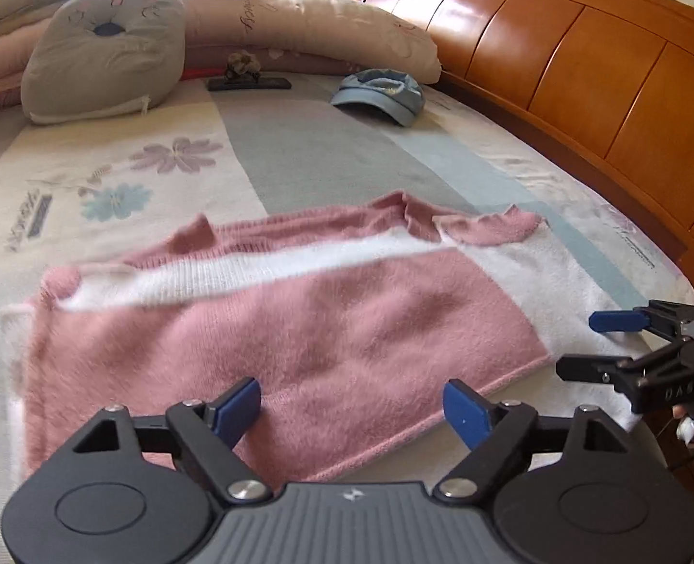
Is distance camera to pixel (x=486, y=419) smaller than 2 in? no
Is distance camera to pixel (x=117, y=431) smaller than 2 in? no
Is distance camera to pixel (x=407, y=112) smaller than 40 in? yes
